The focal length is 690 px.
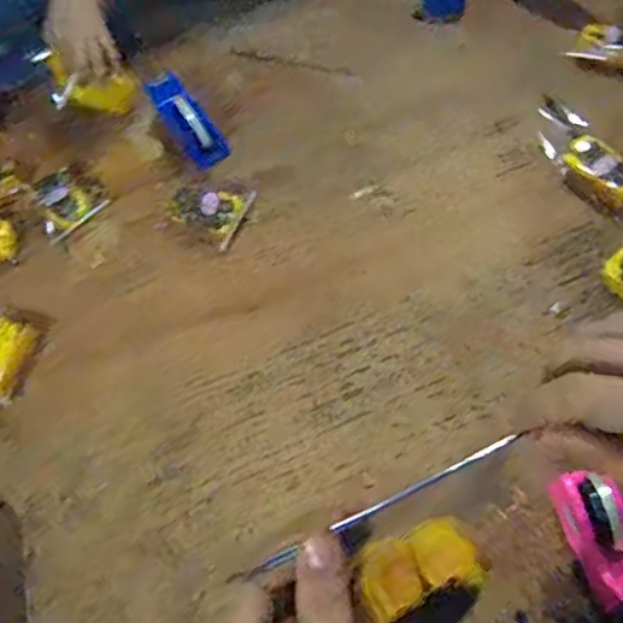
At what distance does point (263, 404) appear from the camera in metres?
1.036

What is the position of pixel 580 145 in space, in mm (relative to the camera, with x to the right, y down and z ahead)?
(428, -266, 1036)

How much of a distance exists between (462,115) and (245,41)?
1.340 ft

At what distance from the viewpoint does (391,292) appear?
106.6cm

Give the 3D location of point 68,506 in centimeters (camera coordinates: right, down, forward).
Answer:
(-32.0, 26.2, 99.7)

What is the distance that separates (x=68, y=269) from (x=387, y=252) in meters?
0.505

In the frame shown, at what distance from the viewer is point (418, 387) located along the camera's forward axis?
947 millimetres

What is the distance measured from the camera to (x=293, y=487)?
3.135 ft

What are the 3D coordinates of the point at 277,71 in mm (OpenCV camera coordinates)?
(-55, -430, 1244)

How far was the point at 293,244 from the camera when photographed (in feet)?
3.750

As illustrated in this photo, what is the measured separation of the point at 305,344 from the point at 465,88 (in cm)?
56.4

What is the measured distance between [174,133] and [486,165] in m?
0.533

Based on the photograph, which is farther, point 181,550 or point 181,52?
point 181,52

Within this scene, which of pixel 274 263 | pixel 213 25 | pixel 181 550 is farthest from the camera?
pixel 213 25

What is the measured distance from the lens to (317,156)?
1237 millimetres

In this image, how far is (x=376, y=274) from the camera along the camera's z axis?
109.4 cm

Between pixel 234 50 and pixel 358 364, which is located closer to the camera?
pixel 358 364

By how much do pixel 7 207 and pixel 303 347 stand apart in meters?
0.545

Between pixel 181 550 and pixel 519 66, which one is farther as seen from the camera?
pixel 519 66

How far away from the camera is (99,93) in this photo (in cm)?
117.5

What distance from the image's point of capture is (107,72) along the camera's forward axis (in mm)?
1174

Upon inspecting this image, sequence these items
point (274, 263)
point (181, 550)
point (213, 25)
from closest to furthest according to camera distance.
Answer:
point (181, 550)
point (274, 263)
point (213, 25)

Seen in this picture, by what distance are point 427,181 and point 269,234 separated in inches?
11.17
